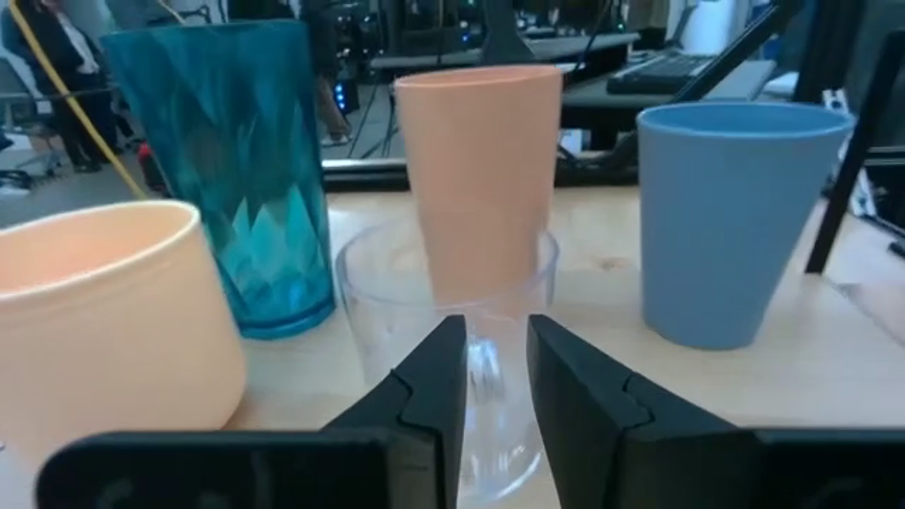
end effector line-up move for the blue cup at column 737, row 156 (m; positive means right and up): [+0.097, +0.033]
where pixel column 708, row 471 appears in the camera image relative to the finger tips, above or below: below
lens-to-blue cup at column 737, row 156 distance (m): 0.173
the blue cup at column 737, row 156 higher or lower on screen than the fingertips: higher
